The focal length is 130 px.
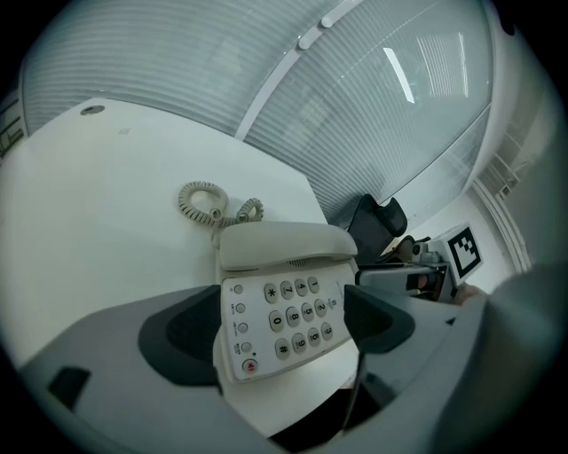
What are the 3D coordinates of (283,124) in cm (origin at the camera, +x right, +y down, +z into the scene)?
(-0.6, -34.2, 38.7)

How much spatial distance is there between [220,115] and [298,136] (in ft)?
0.89

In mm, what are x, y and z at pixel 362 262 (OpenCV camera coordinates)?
(527, 248, 826)

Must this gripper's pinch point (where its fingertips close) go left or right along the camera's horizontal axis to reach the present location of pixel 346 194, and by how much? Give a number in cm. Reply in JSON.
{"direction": "right", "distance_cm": 36.5}

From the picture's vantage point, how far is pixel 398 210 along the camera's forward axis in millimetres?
733

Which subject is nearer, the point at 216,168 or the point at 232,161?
the point at 216,168

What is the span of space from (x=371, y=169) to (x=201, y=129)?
30.64 inches

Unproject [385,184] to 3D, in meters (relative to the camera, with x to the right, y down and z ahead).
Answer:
(0.667, -0.274, 0.750)

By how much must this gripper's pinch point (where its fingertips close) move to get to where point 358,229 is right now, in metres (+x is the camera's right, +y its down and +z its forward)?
(0.446, -0.033, 0.655)

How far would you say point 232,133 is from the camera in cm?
36.6

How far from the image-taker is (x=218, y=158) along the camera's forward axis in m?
0.25

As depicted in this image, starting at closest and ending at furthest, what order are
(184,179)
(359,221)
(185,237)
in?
1. (185,237)
2. (184,179)
3. (359,221)

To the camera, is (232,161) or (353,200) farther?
(353,200)

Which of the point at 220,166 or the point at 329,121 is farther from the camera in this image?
the point at 329,121

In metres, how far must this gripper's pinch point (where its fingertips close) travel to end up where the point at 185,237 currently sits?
0.14

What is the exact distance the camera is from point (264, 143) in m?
0.43

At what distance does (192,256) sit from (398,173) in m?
1.05

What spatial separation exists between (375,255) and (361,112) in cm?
89.9

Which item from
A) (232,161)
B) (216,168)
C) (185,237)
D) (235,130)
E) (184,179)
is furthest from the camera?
(235,130)

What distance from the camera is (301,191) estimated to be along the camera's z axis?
15.93 inches

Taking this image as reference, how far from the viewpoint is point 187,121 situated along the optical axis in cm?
24.7

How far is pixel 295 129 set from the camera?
40.9 centimetres

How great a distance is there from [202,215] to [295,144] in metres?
0.44

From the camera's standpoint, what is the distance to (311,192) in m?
0.45

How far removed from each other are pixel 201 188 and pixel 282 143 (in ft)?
1.23

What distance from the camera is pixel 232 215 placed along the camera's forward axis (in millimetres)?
204
